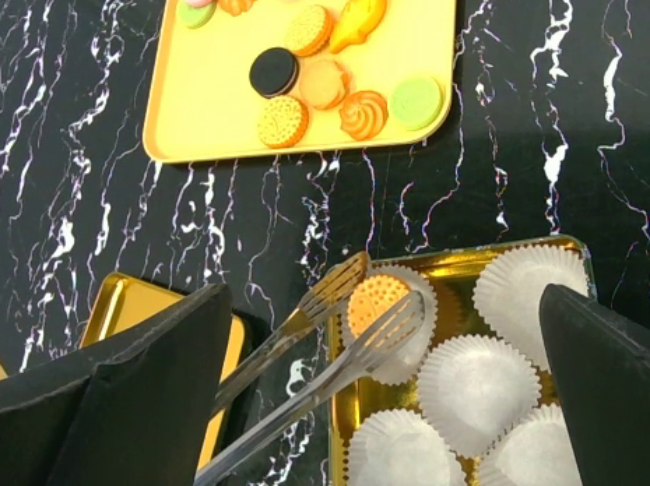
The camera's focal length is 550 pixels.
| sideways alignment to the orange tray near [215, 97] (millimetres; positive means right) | -161 |
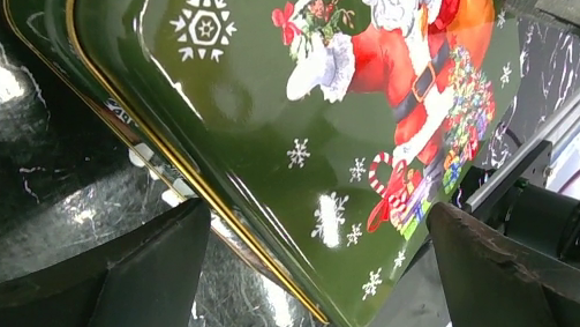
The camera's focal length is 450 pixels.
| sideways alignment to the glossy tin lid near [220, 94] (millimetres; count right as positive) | -21 |
